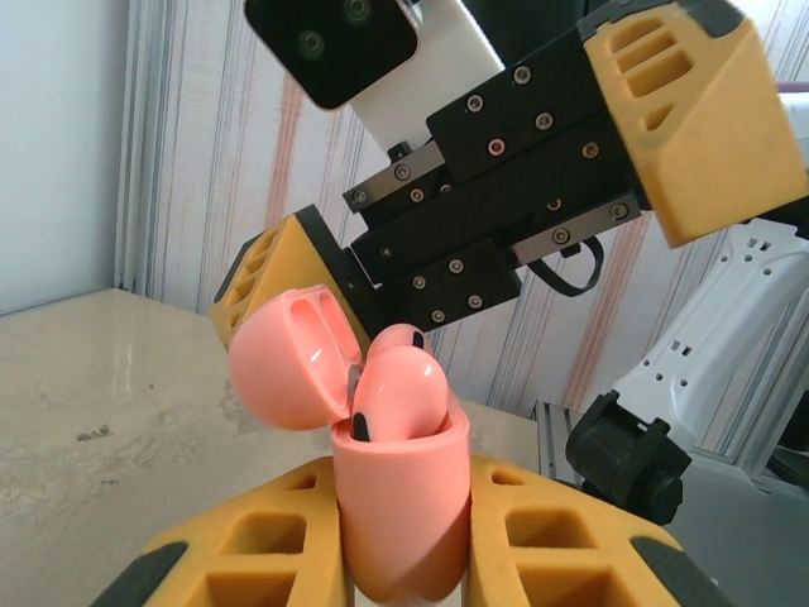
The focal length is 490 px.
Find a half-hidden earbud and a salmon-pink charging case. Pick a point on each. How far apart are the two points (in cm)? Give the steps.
Half-hidden earbud: pixel (402, 388), depth ≈ 7.3 cm
Salmon-pink charging case: pixel (402, 490), depth ≈ 6.9 cm
Offset in the image plane ≈ 1.4 cm
Depth offset = 7.3 - 6.9 = 0.4 cm
Total distance = √(offset in the image plane² + depth offset²) = √(1.4² + 0.4²) = 1.5 cm
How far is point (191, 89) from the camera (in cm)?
77.6
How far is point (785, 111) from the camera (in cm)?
8.4
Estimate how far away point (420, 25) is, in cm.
15.1
